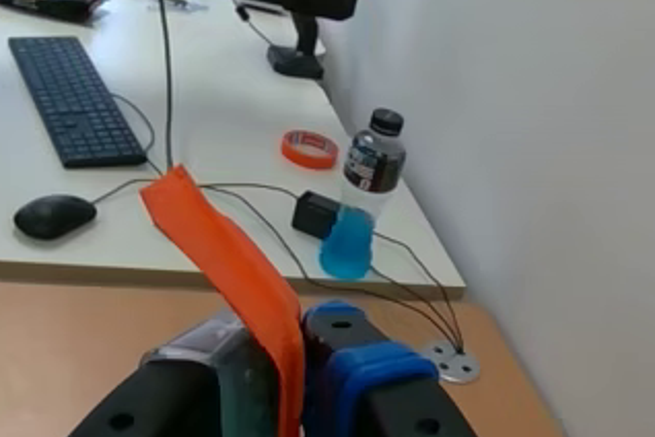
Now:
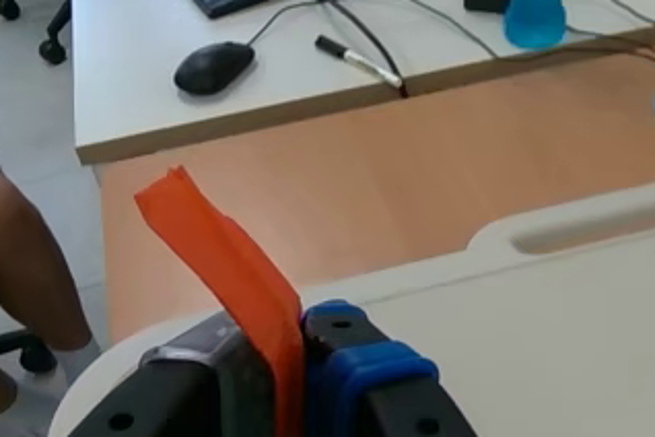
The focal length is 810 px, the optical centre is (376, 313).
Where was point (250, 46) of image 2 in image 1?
[94, 205]
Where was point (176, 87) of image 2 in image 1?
[13, 225]
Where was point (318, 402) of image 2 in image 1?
on the gripper
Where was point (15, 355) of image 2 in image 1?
out of view
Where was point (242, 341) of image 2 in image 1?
on the gripper
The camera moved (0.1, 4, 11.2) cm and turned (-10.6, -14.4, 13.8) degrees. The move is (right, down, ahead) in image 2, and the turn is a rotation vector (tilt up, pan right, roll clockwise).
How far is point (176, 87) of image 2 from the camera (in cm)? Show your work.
Same point in image 1: (13, 225)
Lens distortion: small
Without the rotation = (13, 225) rotated by (10.6, 14.4, -13.8) degrees = (202, 145)
Disparity in y = 145 - 87 = 58 px
Pixels from centre = 145 - 313 = -168 px
Depth = (focal length · move down - pixels from centre · move ahead) / disparity = (810 · 4 - (-168) · 11.2) / 58 = (3240 - (-1881.6)) / 58 = 5121.6 / 58 = 88.3 cm
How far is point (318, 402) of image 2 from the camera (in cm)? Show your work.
Same point in image 1: it moves with the camera, so can't triangulate
Estimated depth ≈ 11.1 cm
